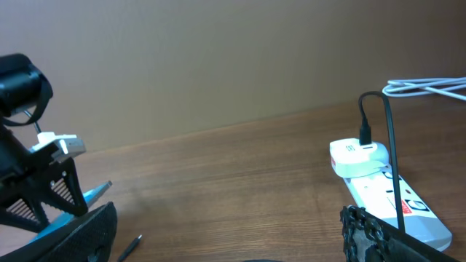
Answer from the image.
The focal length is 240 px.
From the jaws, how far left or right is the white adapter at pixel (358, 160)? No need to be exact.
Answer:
right by 168 mm
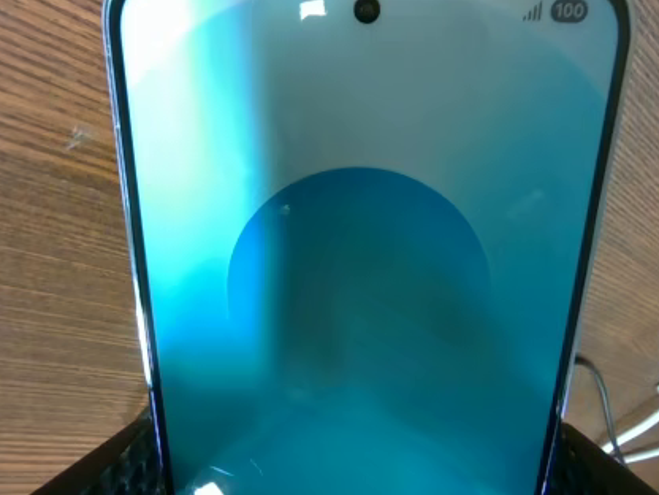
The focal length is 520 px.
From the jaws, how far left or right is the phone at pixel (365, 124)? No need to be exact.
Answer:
right by 2 mm
